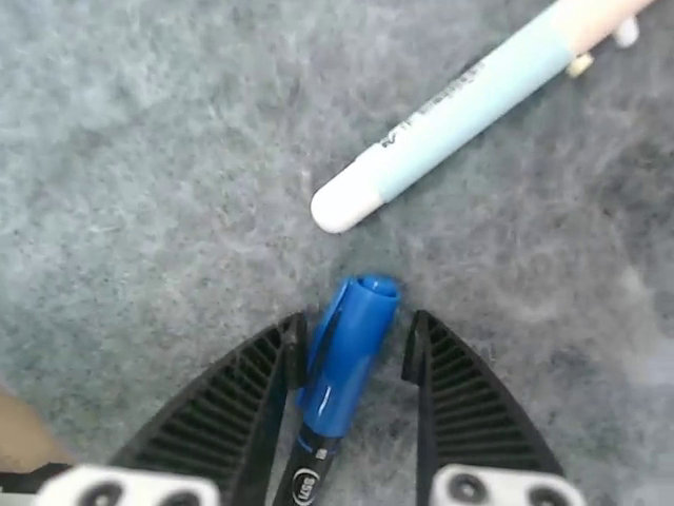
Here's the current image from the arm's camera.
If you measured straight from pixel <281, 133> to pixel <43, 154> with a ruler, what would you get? 62 millimeters
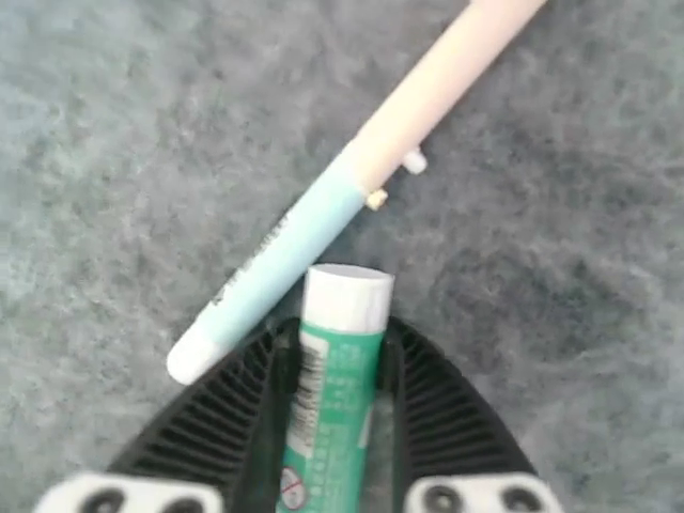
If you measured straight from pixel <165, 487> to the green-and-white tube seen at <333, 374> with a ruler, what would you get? 45 millimeters
